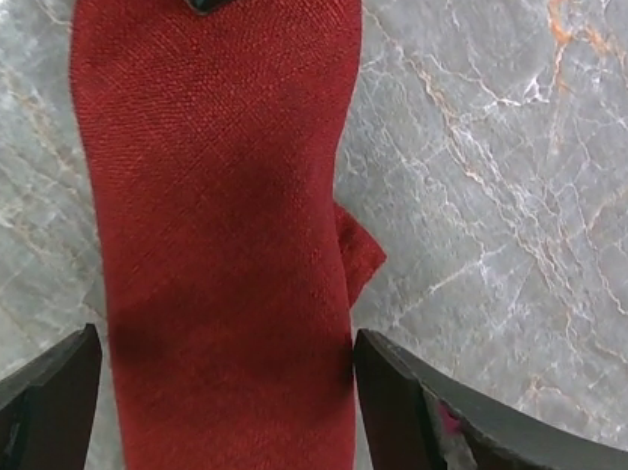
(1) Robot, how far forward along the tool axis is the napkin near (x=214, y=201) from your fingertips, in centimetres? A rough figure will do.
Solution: 2 centimetres.
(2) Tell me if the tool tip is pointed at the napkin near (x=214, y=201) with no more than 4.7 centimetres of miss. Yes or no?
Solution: Yes.
